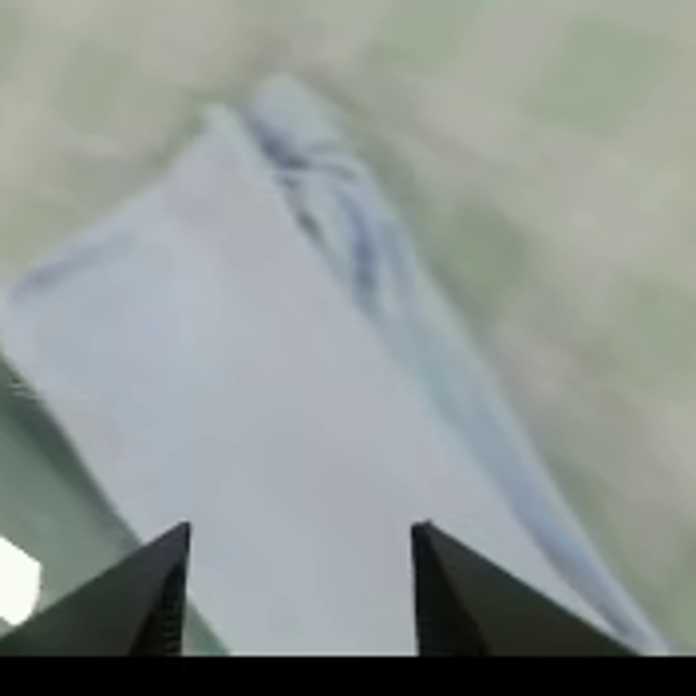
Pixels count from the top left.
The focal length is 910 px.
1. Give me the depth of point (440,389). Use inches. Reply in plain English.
The camera is separated from point (440,389) by 15.3 inches.
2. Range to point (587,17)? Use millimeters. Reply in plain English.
From the viewpoint of this photo, point (587,17) is 347 millimeters away.
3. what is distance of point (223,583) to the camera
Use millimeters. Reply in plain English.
The depth of point (223,583) is 417 millimeters.
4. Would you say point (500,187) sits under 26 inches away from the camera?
Yes
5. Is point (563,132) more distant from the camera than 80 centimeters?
No
